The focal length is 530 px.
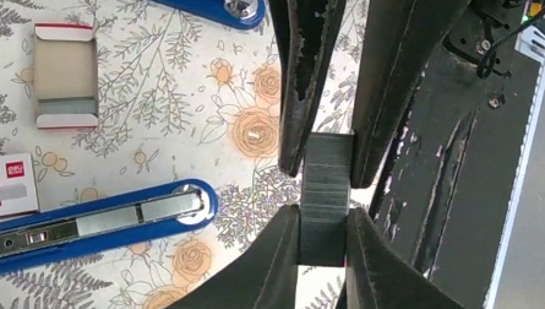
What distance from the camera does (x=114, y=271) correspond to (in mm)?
371

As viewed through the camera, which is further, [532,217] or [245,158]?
[532,217]

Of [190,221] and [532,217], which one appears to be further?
[532,217]

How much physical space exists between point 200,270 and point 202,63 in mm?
156

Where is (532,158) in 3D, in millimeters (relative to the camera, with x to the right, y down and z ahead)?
(246, 4, 474)

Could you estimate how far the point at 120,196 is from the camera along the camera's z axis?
372mm

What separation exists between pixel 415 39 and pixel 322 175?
0.04 metres

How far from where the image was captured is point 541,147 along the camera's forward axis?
479 mm

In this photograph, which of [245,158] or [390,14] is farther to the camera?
[245,158]

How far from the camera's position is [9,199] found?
13.91 inches

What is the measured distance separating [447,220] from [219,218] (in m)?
0.19

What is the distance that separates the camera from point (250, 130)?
1.357 feet

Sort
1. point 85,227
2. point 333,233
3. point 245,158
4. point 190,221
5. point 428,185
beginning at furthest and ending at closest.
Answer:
1. point 428,185
2. point 245,158
3. point 190,221
4. point 85,227
5. point 333,233

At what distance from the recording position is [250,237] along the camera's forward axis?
398mm

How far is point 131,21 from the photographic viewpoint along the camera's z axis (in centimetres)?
40.6

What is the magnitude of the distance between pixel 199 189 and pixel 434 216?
20.1 cm

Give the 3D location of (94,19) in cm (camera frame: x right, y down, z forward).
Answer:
(-12.9, -10.0, 40.0)

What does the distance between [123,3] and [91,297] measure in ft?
0.70

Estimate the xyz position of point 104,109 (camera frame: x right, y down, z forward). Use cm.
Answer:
(-11.8, -3.2, 39.0)

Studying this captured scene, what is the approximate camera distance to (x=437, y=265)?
427 millimetres

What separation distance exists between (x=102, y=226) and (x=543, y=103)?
410 millimetres

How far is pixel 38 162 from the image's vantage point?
37.2 centimetres

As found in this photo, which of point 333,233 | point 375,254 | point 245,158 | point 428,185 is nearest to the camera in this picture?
point 375,254
